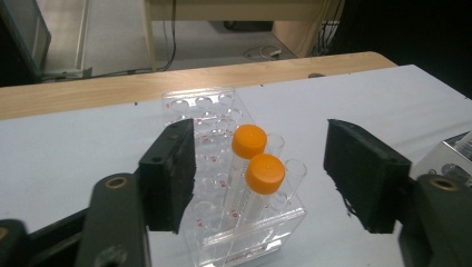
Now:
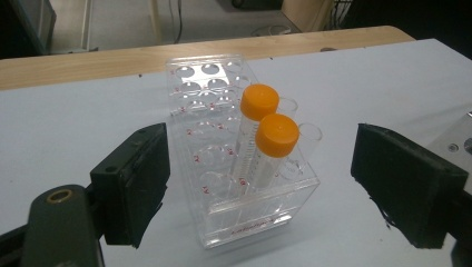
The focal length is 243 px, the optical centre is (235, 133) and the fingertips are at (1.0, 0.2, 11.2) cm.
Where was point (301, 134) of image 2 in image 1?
[287, 170]
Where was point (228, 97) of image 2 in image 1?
[221, 129]
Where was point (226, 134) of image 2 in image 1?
[219, 166]
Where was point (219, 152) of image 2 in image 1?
[212, 185]
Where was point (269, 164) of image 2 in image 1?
[259, 198]
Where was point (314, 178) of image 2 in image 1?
[302, 209]
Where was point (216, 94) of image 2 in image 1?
[209, 124]
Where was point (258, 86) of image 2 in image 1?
[248, 126]
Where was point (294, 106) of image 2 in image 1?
[281, 142]
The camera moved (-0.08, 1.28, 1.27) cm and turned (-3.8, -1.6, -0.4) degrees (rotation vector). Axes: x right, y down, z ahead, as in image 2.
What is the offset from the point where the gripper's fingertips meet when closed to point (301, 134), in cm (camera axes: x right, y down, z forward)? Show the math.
Match in image 1: (287, 170)
Lens distortion: small
Without the rotation = (287, 170) rotated by (3.8, 1.6, 0.4) degrees = (293, 154)
Disparity in y = 154 − 134 = 20 px
Pixels from centre = 154 − 133 = 21 px
Depth = (focal length × move down − pixels from centre × move ahead) ÷ disparity = (243 × 1.28 − 21 × 1.27) ÷ 20 = (311.04 − 26.67) ÷ 20 = 284.37 ÷ 20 = 14.2 cm
Right of the camera = (x − centre x) × depth ÷ focal length = (301 − 235) × 14.2 ÷ 243 = 3.9 cm
Down from the camera = (y − centre y) × depth ÷ focal length = (134 − 133) × 14.2 ÷ 243 = 0.1 cm
Offset = (right, down, depth) − fingertips = (3.9, 0.1, 14.2) − (1.0, 0.2, 11.2) = (2.9, -0.1, 3.0) cm
Would the fingertips close on that exact spot? no
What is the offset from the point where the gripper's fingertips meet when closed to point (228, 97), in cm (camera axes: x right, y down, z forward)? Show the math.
Match in image 1: (221, 129)
Lens distortion: small
Without the rotation = (221, 129) rotated by (3.8, 1.6, 0.4) degrees = (228, 113)
Disparity in y = 113 − 97 = 16 px
Pixels from centre = 113 − 133 = -20 px
Depth = (focal length × move down − pixels from centre × move ahead) ÷ disparity = (243 × 1.28 − (-20) × 1.27) ÷ 16 = (311.04 − (-25.4)) ÷ 16 = 336.44 ÷ 16 = 21.0 cm
Right of the camera = (x − centre x) × depth ÷ focal length = (228 − 235) × 21.0 ÷ 243 = -0.6 cm
Down from the camera = (y − centre y) × depth ÷ focal length = (97 − 133) × 21.0 ÷ 243 = -3.1 cm
Offset = (right, down, depth) − fingertips = (-0.6, -3.1, 21.0) − (1.0, 0.2, 11.2) = (-1.6, -3.3, 9.8) cm
Would the fingertips close on that exact spot? no
